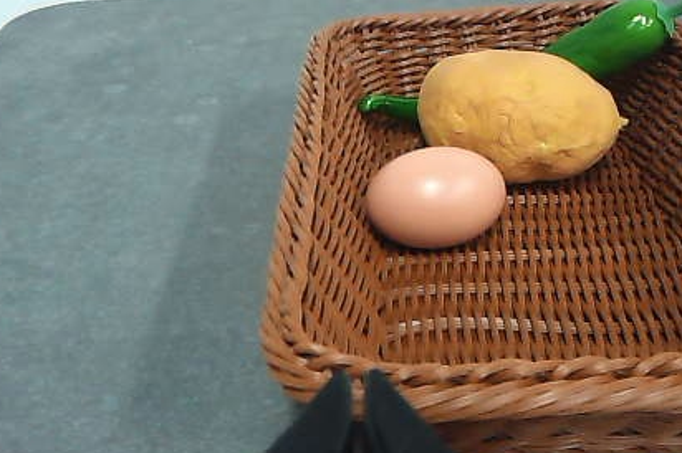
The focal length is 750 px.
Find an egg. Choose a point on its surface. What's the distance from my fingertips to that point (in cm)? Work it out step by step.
Where the fingertips would meet: pixel (364, 392), depth ≈ 12.3 cm
Egg: pixel (437, 194), depth ≈ 30.5 cm
Forward = object depth − fingertip depth = 30.5 − 12.3 = 18.2 cm
Right of the fingertips ≈ 3.1 cm
Down from the fingertips ≈ -3.7 cm
Distance = √(forward² + right² + down²) = √(18.2² + 3.1² + (-3.7)²) = 18.8 cm
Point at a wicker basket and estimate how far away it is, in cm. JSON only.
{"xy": [313, 311], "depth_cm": 23.6}
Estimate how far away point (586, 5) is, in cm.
42.1
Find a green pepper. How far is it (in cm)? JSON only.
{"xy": [619, 32], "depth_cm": 37.3}
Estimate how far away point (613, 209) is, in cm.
34.6
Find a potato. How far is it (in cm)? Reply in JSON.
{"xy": [518, 111], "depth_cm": 32.9}
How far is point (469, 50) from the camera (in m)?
0.429
